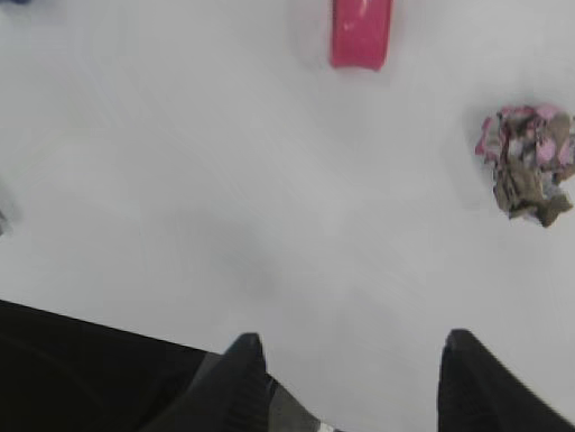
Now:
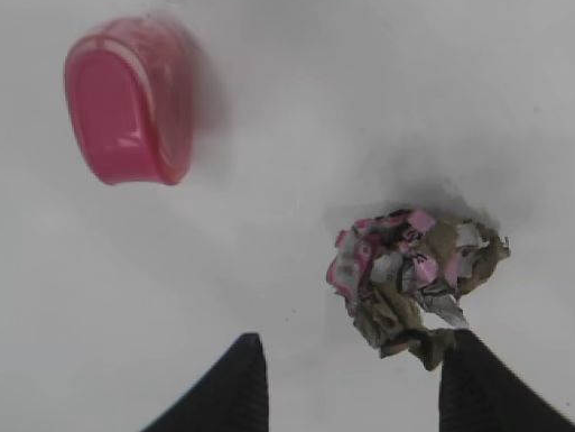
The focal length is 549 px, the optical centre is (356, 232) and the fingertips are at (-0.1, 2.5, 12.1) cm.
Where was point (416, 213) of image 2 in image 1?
[542, 106]
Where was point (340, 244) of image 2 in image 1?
[486, 126]
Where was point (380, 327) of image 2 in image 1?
[509, 195]
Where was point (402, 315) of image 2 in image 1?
[526, 186]
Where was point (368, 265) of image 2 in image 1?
[505, 144]
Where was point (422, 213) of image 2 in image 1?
[546, 106]
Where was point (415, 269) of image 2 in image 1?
[536, 152]
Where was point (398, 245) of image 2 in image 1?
[526, 131]
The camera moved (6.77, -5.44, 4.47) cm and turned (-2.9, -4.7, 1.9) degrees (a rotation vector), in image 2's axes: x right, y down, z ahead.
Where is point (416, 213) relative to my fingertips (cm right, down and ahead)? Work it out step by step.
Same point in image 1: (542, 106)
Lens distortion: small
Corrected for the turn = (542, 106) rotated by (2.9, 4.7, -1.9) degrees = (592, 65)
Shift in x = 592 - 416 = 176 px
Pixels from centre = 592 - 356 = 236 px
Depth = (focal length · move right - pixels from centre · move ahead) / shift = (549 · 6.77 - 236 · 4.47) / 176 = (3716.73 - 1054.92) / 176 = 2661.81 / 176 = 15.1 cm
Right of the camera = (x - centre x) · depth / focal length = (416 - 356) · 15.1 / 549 = 1.7 cm
Down from the camera = (y - centre y) · depth / focal length = (213 - 232) · 15.1 / 549 = -0.5 cm
From the fingertips = (right, down, depth) - fingertips = (1.7, -0.5, 15.1) - (-0.1, 2.5, 12.1) = (1.8, -3.0, 3.0) cm
Is that point where the fingertips would close? no
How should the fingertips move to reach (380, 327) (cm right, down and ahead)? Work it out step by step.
Same point in image 1: (509, 195)
Lens distortion: small
Corrected for the turn = (509, 195) rotated by (2.9, 4.7, -1.9) degrees = (558, 160)
Shift in x = 558 - 380 = 178 px
Pixels from centre = 558 - 356 = 202 px
Depth = (focal length · move right - pixels from centre · move ahead) / shift = (549 · 6.77 - 202 · 4.47) / 178 = (3716.73 - 902.94) / 178 = 2813.79 / 178 = 15.8 cm
Right of the camera = (x - centre x) · depth / focal length = (380 - 356) · 15.8 / 549 = 0.7 cm
Down from the camera = (y - centre y) · depth / focal length = (327 - 232) · 15.8 / 549 = 2.7 cm
From the fingertips = (right, down, depth) - fingertips = (0.7, 2.7, 15.8) - (-0.1, 2.5, 12.1) = (0.8, 0.2, 3.7) cm
Is that point where the fingertips would close? no
